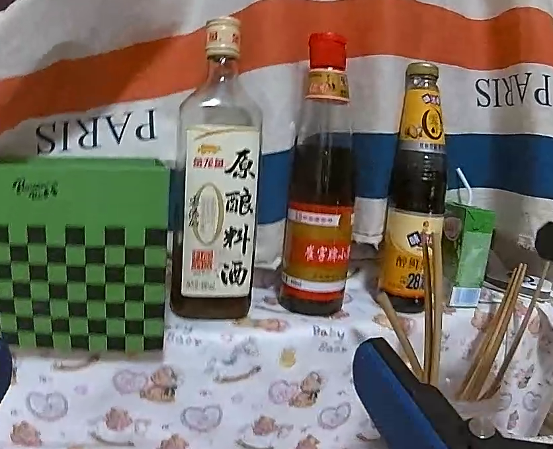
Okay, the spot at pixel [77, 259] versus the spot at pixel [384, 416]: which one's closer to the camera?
spot at pixel [384, 416]

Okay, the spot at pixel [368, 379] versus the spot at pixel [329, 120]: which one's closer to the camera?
spot at pixel [368, 379]

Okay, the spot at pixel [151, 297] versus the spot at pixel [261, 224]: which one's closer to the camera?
spot at pixel [151, 297]

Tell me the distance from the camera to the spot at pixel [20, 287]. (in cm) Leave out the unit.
22.9

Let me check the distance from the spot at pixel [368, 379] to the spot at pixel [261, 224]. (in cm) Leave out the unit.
27.7

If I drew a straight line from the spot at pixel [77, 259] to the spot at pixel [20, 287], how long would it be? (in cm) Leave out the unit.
4.7

